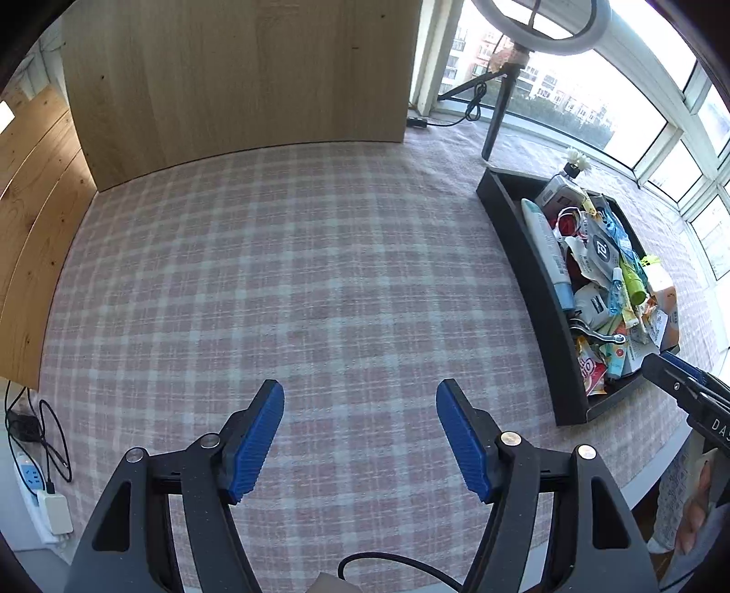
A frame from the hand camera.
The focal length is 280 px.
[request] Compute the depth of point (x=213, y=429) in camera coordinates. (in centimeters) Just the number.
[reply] 19.6
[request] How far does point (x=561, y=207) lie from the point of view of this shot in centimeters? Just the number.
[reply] 31.1
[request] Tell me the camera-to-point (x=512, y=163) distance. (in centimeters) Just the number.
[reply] 39.3
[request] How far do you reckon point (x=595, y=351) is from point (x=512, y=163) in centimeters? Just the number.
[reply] 34.3
